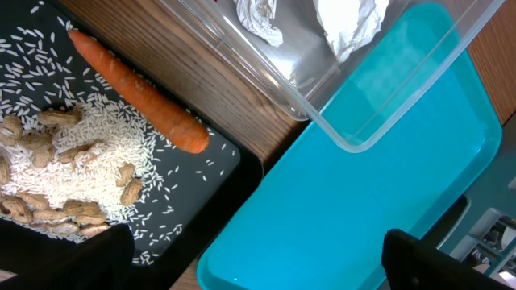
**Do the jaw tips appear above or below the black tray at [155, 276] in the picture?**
Above

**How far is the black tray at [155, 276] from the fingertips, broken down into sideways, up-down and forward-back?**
Left 0.107 metres, then down 0.169 metres, then forward 0.112 metres

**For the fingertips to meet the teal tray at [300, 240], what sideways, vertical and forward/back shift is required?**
Right 0.054 metres, then down 0.190 metres, then forward 0.182 metres

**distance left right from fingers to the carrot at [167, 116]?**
Left 0.073 metres

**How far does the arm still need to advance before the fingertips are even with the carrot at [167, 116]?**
0.129 metres

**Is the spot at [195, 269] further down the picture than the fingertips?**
Yes

